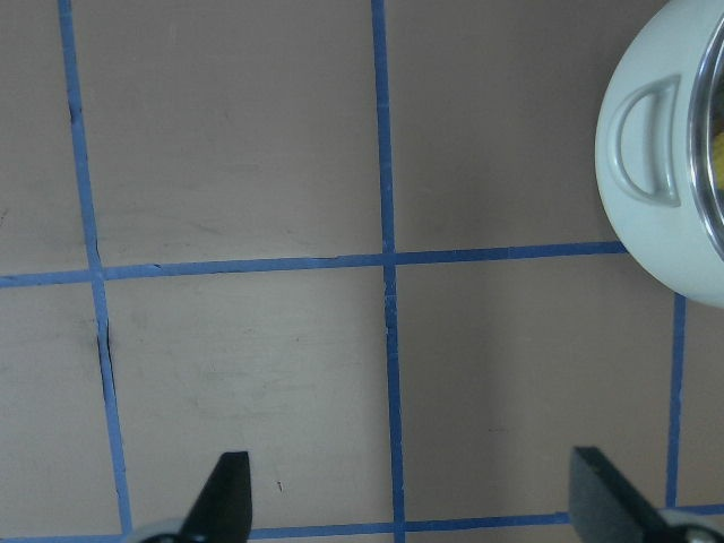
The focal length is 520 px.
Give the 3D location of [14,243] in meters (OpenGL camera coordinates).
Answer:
(-0.285, 0.022, -0.421)

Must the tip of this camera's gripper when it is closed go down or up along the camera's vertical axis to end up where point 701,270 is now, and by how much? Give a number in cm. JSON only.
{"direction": "up", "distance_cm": 5.8}

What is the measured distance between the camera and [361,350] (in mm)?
436

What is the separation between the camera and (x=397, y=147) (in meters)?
0.413

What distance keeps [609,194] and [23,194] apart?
0.449 meters

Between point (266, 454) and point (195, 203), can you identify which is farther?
point (266, 454)

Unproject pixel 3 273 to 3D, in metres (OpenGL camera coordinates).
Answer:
(-0.296, -0.002, -0.425)

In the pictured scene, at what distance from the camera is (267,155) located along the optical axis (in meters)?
0.413

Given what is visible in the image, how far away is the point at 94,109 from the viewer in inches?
16.02

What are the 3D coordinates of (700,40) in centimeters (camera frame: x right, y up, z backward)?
(18.2, 12.6, -28.4)

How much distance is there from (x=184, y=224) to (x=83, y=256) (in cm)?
8.8

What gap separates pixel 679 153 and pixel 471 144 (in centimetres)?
15.8

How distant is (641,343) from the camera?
1.435 feet

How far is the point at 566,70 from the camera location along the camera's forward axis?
0.406 m

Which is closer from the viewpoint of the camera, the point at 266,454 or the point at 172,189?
the point at 172,189

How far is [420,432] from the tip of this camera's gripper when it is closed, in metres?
0.299

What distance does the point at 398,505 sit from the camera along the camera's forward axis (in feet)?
1.497

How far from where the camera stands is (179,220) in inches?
16.51

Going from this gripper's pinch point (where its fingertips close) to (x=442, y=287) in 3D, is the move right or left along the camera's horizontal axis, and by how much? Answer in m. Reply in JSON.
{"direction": "right", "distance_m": 0.051}

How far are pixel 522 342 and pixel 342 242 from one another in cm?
17.1

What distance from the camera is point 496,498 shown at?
456 millimetres

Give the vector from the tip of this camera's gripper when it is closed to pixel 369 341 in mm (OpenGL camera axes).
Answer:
(-10, 0, -275)

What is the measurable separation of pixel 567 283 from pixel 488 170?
114 millimetres

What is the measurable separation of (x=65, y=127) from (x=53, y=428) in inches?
9.89

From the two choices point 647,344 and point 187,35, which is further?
point 647,344
